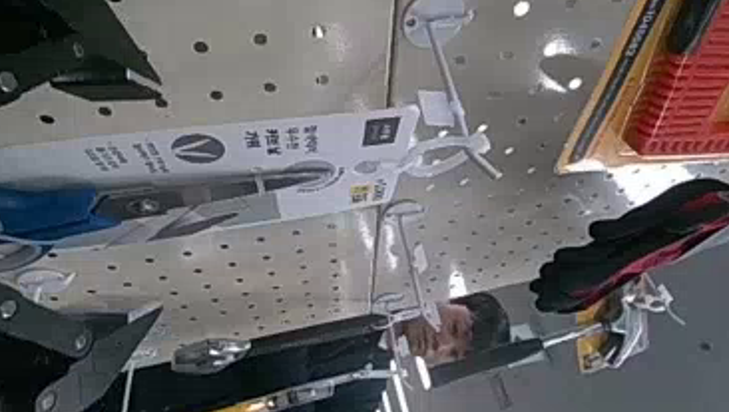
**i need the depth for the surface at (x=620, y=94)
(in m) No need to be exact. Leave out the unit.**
0.18

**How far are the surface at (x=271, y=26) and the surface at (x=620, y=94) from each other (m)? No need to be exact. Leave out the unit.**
0.16

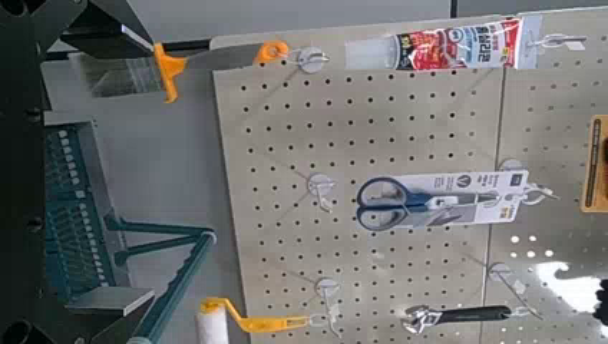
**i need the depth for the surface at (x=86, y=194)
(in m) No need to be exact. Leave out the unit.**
0.35

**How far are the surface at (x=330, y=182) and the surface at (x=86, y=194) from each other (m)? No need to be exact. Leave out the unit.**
0.30

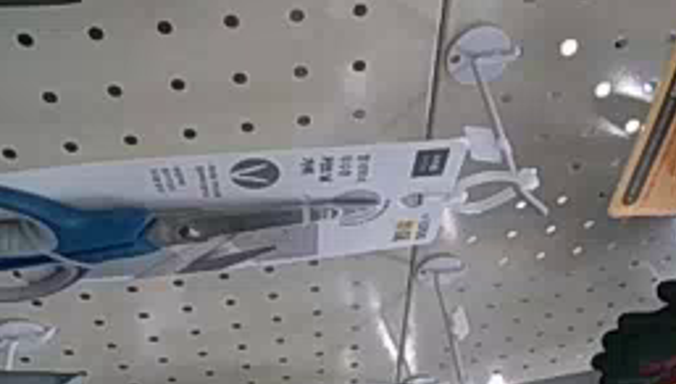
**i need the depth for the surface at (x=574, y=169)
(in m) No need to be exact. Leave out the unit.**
0.36

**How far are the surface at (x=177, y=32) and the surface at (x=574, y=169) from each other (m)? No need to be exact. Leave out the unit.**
0.25

